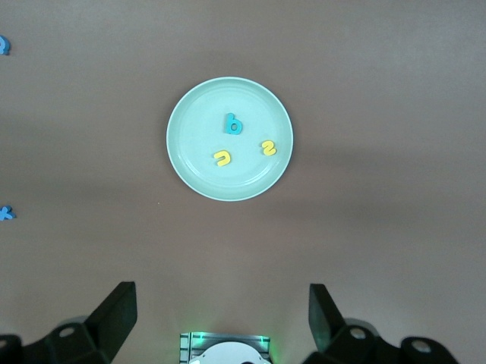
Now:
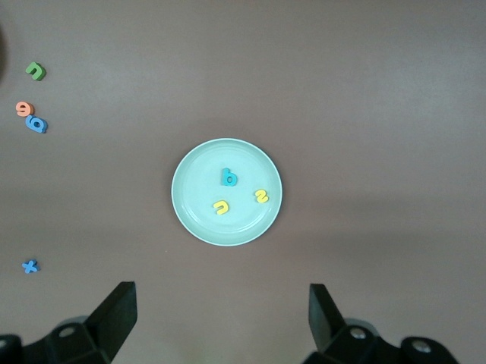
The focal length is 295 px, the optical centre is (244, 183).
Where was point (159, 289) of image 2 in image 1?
[151, 242]
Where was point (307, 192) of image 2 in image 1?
[319, 146]
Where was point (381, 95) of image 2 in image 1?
[419, 36]
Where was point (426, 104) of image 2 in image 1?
[469, 50]
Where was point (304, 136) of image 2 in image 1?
[324, 81]
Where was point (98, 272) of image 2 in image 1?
[83, 223]
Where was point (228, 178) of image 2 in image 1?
[233, 125]
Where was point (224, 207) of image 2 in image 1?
[226, 158]
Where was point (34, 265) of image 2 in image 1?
[9, 212]
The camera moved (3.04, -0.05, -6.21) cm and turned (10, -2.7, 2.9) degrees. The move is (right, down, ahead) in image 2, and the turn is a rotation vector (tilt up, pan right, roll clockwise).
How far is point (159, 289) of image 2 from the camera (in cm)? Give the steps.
In image 1: (151, 242)
Lens distortion: small
Corrected for the turn = (151, 242) rotated by (-10, 2.7, -2.9) degrees = (166, 301)
Parallax in y = 301 - 289 = 12 px
Pixels from centre = 301 - 183 = 118 px
Depth = (focal length * move down - pixels from centre * move ahead) / parallax = (295 * (-0.05) - 118 * (-6.21)) / 12 = (-14.75 - (-732.78)) / 12 = 718.03 / 12 = 59.8 cm
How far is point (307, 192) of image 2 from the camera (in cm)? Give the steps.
In image 1: (319, 146)
Lens distortion: small
Corrected for the turn = (319, 146) rotated by (-10, 2.7, -2.9) degrees = (333, 193)
Parallax in x = 333 - 307 = 26 px
Pixels from centre = 333 - 244 = 89 px
Depth = (focal length * move right - pixels from centre * move ahead) / parallax = (295 * 3.04 - 89 * (-6.21)) / 26 = (896.8 - (-552.69)) / 26 = 1449.49 / 26 = 55.7 cm
